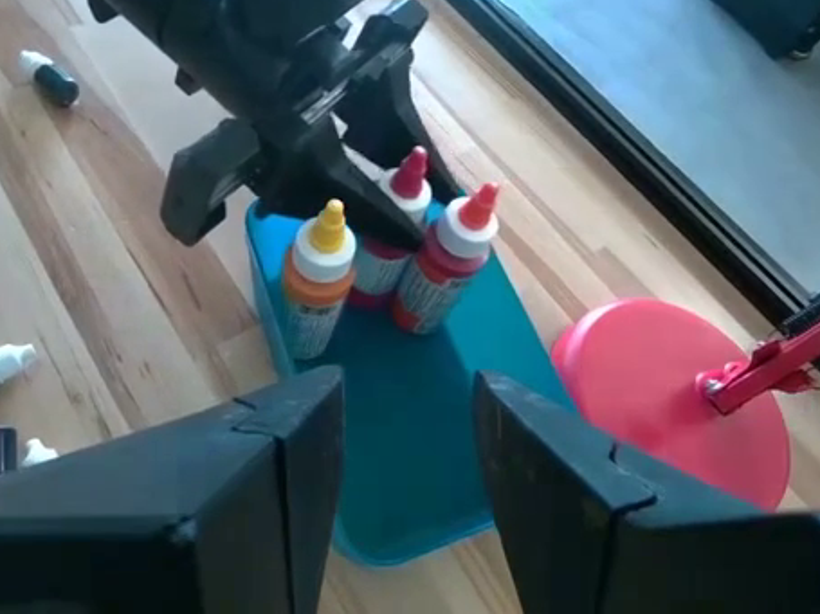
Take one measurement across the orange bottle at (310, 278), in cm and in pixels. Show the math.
Actual span ≈ 3.1 cm
Opposite edges: (283, 277), (351, 281)
Span in pixels = √((351 − 283)² + (281 − 277)²) = 68 px
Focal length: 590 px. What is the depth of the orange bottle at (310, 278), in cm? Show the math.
Depth = focal length × actual span / span in pixels = 590 × 3.1 / 68 = 26.9 cm
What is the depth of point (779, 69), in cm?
235.7
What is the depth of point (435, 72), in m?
0.49
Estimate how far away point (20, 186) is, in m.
0.35
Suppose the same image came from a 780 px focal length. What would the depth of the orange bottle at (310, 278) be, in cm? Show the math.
Depth = focal length × actual span / span in pixels = 780 × 3.1 / 68 = 35.6 cm
